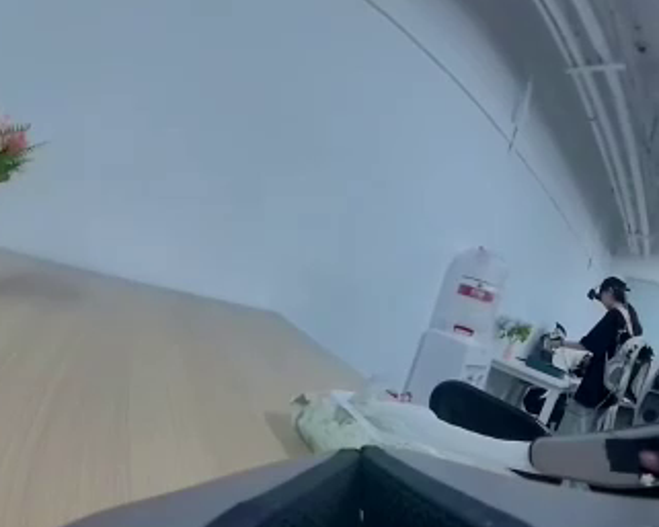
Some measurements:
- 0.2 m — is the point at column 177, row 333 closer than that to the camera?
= nope
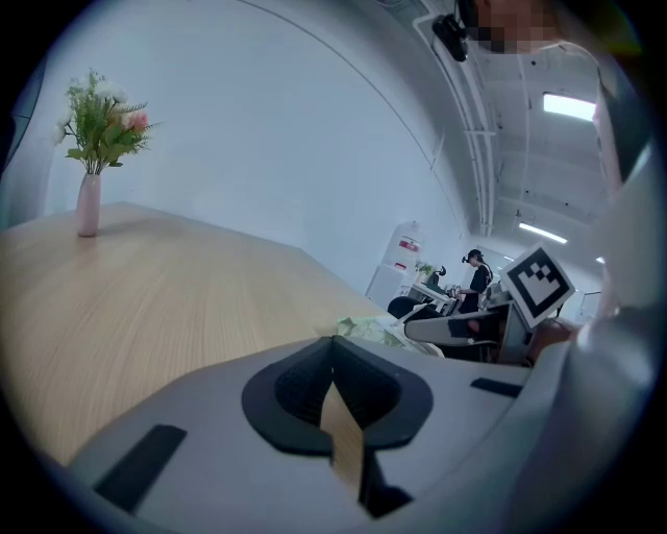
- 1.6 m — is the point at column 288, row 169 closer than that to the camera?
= yep
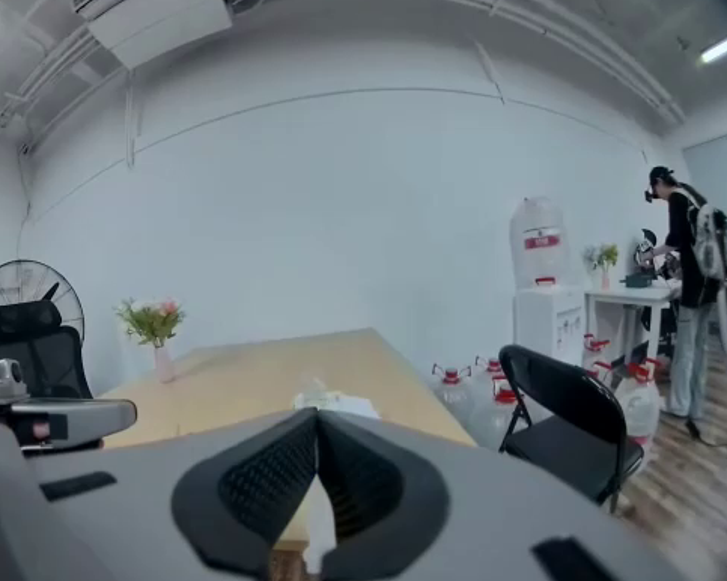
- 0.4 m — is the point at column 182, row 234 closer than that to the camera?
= nope
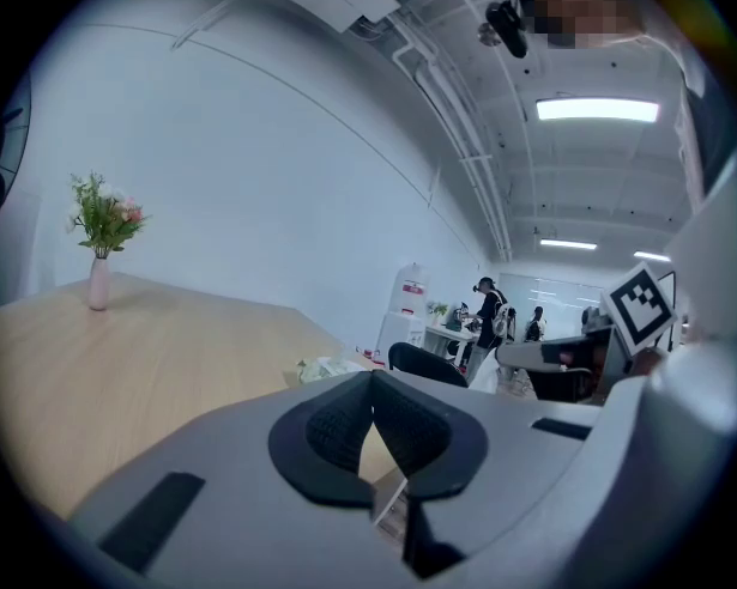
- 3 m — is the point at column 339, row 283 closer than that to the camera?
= yep
